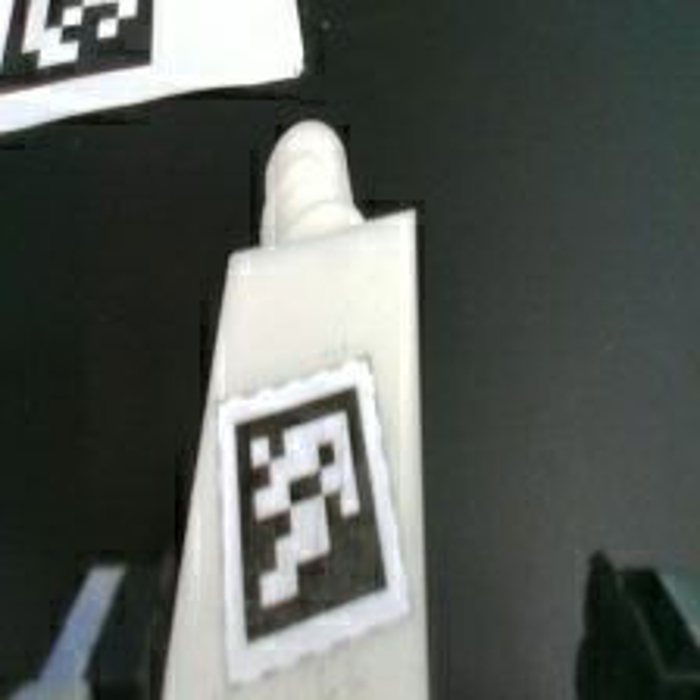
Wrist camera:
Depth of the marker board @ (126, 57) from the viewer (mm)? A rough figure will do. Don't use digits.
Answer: One hundred sixty-five millimetres.
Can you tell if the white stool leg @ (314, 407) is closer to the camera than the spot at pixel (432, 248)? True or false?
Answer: True.
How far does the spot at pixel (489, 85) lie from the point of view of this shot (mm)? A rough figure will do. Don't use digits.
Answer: One hundred sixty-seven millimetres.
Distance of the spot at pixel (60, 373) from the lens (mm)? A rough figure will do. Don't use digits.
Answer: One hundred twenty-two millimetres.
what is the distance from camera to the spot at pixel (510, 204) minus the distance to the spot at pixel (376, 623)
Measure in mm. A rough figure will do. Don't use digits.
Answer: Eighty millimetres.
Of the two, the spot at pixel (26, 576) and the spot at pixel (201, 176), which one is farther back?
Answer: The spot at pixel (201, 176).
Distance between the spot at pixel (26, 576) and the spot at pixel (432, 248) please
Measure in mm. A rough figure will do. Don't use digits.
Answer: One hundred seven millimetres.
